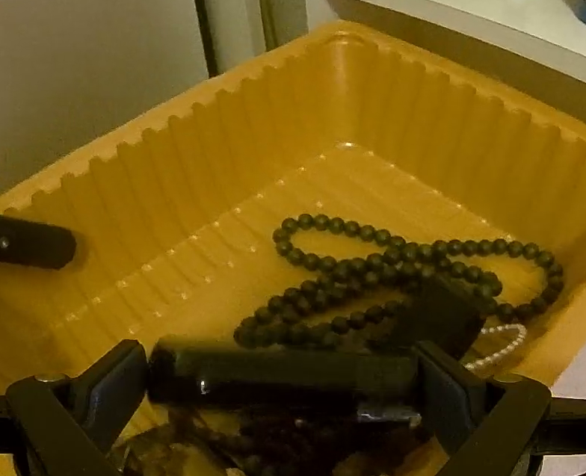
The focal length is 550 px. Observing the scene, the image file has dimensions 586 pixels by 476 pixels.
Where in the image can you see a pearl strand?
(503, 341)

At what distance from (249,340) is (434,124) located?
0.137 metres

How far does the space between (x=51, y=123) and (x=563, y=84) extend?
0.404m

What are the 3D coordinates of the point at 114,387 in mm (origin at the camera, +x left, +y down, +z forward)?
(36, 31, 109)

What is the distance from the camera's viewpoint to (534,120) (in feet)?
0.730

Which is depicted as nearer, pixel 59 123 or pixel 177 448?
pixel 177 448

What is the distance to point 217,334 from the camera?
0.769ft

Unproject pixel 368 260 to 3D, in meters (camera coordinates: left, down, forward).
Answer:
(-0.032, 0.010, 0.238)

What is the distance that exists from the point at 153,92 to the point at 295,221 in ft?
0.990

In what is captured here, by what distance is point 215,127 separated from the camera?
260mm

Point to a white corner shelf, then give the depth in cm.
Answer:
[503,20], 23.6 cm

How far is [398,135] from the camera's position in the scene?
286mm

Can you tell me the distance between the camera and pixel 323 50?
11.15 inches

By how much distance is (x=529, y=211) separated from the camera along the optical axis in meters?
0.243

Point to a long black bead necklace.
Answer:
[398,267]

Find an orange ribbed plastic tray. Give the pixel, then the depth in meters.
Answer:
[203, 147], 0.261 meters

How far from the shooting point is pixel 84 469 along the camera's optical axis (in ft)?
0.212

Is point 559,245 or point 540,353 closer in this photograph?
point 540,353

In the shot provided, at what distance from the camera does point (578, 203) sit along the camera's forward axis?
22.4 cm

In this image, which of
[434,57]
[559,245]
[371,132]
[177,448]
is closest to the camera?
[177,448]

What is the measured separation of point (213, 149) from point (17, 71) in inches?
10.01
